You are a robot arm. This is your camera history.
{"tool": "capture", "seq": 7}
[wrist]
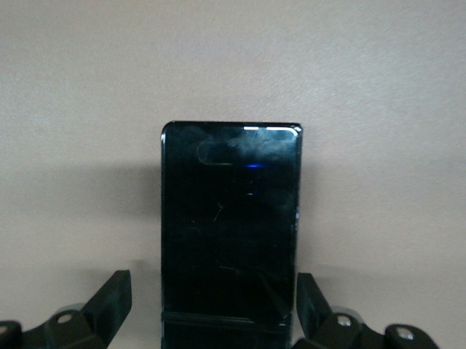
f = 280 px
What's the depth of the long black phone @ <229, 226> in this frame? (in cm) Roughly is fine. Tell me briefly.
14 centimeters or so.

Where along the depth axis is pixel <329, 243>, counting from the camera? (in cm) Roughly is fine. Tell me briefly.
15 centimeters.

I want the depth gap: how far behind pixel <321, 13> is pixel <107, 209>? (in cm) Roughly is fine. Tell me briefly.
About 2 centimeters further away.

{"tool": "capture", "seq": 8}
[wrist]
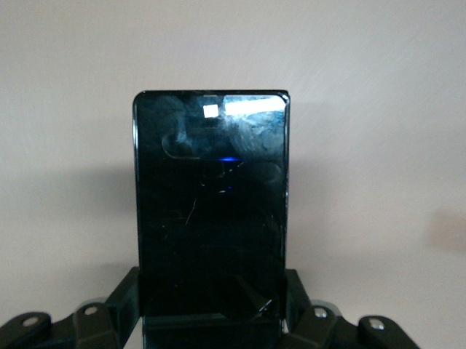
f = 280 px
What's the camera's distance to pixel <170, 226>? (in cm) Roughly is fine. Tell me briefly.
Roughly 12 centimeters from the viewpoint.

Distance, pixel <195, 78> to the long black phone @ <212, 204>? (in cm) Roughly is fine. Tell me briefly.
roughly 8 centimeters

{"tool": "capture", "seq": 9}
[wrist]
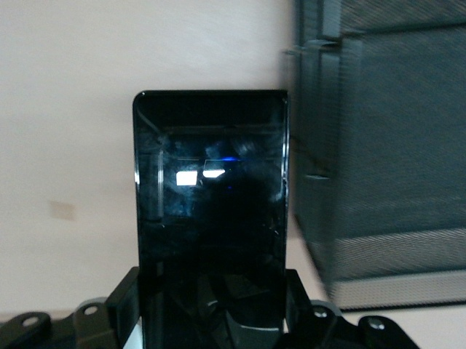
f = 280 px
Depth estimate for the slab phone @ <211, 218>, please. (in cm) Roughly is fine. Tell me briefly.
13 centimeters from the camera.

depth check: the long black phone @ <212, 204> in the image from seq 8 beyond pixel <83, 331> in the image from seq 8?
Yes

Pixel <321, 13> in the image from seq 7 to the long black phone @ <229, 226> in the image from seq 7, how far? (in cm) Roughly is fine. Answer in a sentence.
I'd say 12 centimeters.

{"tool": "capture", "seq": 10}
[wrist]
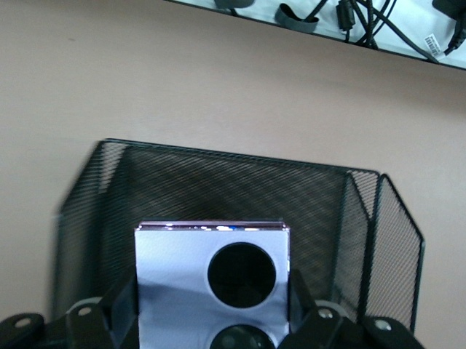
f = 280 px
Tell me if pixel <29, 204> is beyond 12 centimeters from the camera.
Yes

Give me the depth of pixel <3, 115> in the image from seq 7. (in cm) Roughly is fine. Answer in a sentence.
Pixel <3, 115> in the image from seq 7 sits about 16 centimeters away.

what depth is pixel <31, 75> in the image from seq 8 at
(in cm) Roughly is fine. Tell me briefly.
Close to 16 centimeters.

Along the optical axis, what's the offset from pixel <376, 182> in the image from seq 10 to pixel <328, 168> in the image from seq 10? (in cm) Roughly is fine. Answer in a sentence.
Pixel <328, 168> in the image from seq 10 sits 6 centimeters further back.

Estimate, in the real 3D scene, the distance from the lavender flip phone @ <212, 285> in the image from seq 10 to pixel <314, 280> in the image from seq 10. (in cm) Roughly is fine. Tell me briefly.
Somewhere around 22 centimeters.

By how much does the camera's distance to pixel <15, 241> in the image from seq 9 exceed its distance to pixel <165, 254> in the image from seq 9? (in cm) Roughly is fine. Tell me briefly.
Roughly 23 centimeters farther from the camera.

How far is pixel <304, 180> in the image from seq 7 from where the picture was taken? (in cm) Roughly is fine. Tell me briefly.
Estimated at 15 centimeters.

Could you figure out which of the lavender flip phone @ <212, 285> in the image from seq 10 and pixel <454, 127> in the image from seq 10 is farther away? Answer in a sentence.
Pixel <454, 127> in the image from seq 10 is further away.

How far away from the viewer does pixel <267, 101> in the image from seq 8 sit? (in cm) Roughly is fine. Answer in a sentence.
The camera is 12 centimeters from pixel <267, 101> in the image from seq 8.

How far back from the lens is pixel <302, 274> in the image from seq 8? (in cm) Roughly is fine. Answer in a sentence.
I'd estimate 17 centimeters.

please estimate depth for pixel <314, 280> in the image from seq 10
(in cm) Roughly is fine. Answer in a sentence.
It's roughly 32 centimeters from the lens.

